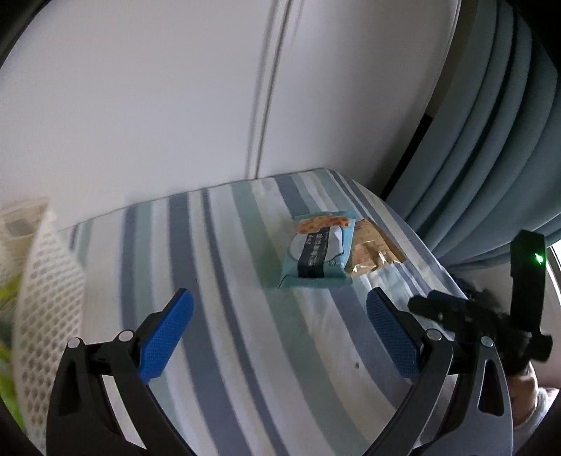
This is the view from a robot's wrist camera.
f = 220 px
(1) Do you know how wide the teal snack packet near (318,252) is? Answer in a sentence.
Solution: To fit around the teal snack packet near (318,252), the fingers should spread 6.5 cm.
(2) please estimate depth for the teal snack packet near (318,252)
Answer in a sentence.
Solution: The teal snack packet near (318,252) is at a depth of 21.3 cm.
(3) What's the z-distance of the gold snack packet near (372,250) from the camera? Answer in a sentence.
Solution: The gold snack packet near (372,250) has a depth from the camera of 24.2 cm.
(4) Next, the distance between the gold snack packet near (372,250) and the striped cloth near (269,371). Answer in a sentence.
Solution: The Euclidean distance from the gold snack packet near (372,250) to the striped cloth near (269,371) measures 17.5 cm.
